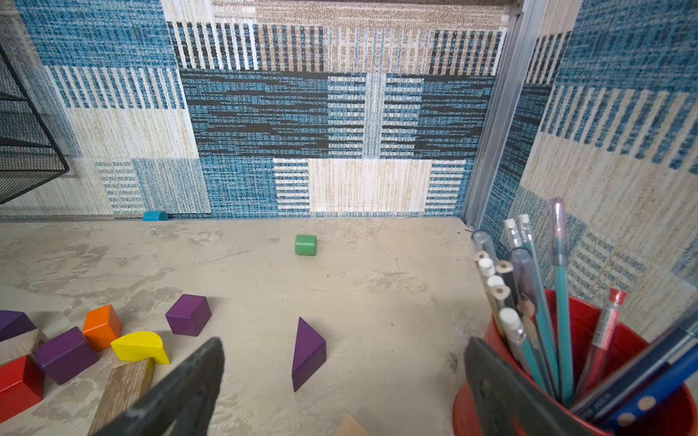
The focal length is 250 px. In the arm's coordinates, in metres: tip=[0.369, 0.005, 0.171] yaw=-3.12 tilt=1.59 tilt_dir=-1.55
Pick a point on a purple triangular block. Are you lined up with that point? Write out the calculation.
Purple triangular block: pixel (311, 346)
Where the gripper would land, going straight down: below the picture
Offset right in the picture ≈ -0.033 m
Offset up in the picture ≈ 0.098 m
Picture right, in the arm's axes = (cos(yaw), sin(yaw)) = (cos(-3.12), sin(-3.12)) = (-1.000, -0.022)
Picture up, in the arm's axes = (-sin(yaw), cos(yaw)) = (0.022, -1.000)
Move = offset right × picture right + offset up × picture up = -0.033 × (-1.000, -0.022) + 0.098 × (0.022, -1.000) = (0.035, -0.097) m
New position = tip + move = (0.369, 0.005) + (0.035, -0.097) = (0.404, -0.092) m
Length of the move = √(0.035² + (-0.097)²) = 0.103 m
Lined up (within 0.02 m)? 0.103 ≥ 0.02, so no
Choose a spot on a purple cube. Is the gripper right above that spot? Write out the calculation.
Purple cube: pixel (187, 315)
Where the gripper would land, going straight down: below the picture
Offset right in the picture ≈ -0.170 m
Offset up in the picture ≈ 0.128 m
Picture right, in the arm's axes = (cos(yaw), sin(yaw)) = (cos(-3.12), sin(-3.12)) = (-1.000, -0.022)
Picture up, in the arm's axes = (-sin(yaw), cos(yaw)) = (0.022, -1.000)
Move = offset right × picture right + offset up × picture up = -0.170 × (-1.000, -0.022) + 0.128 × (0.022, -1.000) = (0.173, -0.124) m
New position = tip + move = (0.369, 0.005) + (0.173, -0.124) = (0.542, -0.119) m
Length of the move = √(0.173² + (-0.124)²) = 0.213 m
Lined up (within 0.02 m)? 0.213 ≥ 0.02, so no
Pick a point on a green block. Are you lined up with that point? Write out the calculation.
Green block: pixel (306, 241)
Where the gripper would land, going straight down: below the picture
Offset right in the picture ≈ -0.063 m
Offset up in the picture ≈ 0.267 m
Picture right, in the arm's axes = (cos(yaw), sin(yaw)) = (cos(-3.12), sin(-3.12)) = (-1.000, -0.022)
Picture up, in the arm's axes = (-sin(yaw), cos(yaw)) = (0.022, -1.000)
Move = offset right × picture right + offset up × picture up = -0.063 × (-1.000, -0.022) + 0.267 × (0.022, -1.000) = (0.069, -0.266) m
New position = tip + move = (0.369, 0.005) + (0.069, -0.266) = (0.438, -0.261) m
Length of the move = √(0.069² + (-0.266)²) = 0.275 m
Lined up (within 0.02 m)? 0.275 ≥ 0.02, so no
